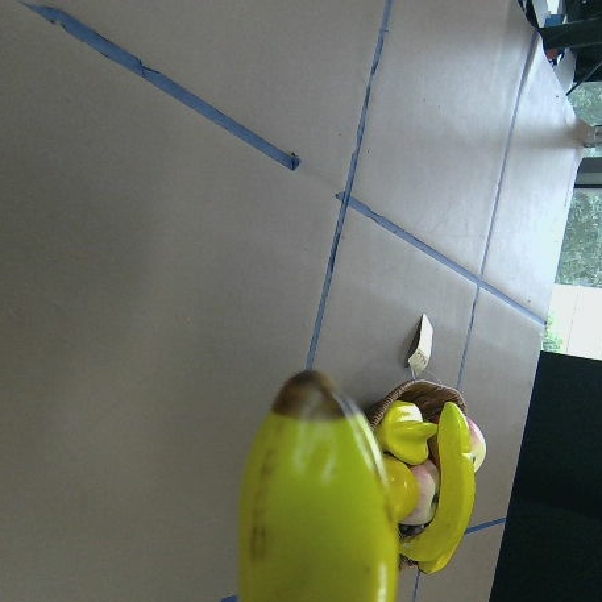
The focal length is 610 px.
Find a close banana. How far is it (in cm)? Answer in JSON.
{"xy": [316, 527], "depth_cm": 14.4}
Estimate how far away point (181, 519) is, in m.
0.49
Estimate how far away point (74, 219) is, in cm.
38.1
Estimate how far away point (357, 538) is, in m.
0.15
